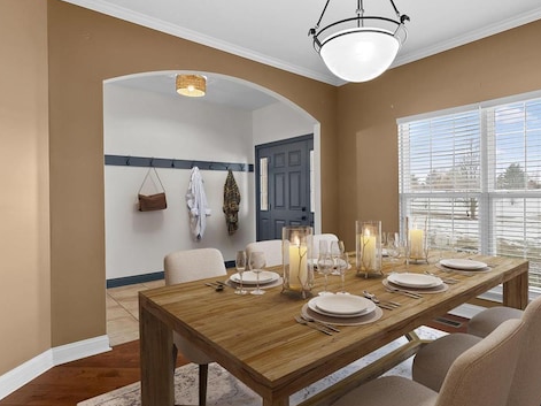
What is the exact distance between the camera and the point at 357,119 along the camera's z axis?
13.4 ft

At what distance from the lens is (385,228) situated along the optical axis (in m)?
3.80

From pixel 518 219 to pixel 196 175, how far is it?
13.5ft

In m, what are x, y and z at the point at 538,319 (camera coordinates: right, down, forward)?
(0.86, 0.37, 1.01)

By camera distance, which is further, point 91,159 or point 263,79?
point 263,79

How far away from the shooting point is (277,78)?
3793 millimetres

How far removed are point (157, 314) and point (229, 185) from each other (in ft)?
13.9

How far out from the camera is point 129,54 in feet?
9.61

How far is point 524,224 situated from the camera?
2758 millimetres

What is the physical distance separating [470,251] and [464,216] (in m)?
0.34

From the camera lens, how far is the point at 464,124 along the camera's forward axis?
309cm

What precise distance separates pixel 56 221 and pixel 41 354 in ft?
3.01

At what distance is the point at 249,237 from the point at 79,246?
340cm

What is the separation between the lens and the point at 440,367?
1.40 m

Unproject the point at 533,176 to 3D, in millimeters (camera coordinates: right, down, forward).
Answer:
(2228, -224, 2671)

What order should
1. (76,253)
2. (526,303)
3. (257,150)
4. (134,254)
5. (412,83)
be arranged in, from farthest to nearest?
(257,150) > (134,254) > (412,83) > (76,253) > (526,303)

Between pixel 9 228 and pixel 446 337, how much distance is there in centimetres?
265

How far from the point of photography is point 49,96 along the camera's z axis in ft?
8.60

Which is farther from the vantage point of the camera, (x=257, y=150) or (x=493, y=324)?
(x=257, y=150)

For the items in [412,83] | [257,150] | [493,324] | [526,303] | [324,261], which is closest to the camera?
[324,261]

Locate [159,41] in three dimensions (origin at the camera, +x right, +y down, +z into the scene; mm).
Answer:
(-943, -1386, 3062)

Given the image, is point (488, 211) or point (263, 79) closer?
point (488, 211)

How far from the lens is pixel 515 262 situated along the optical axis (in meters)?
1.95
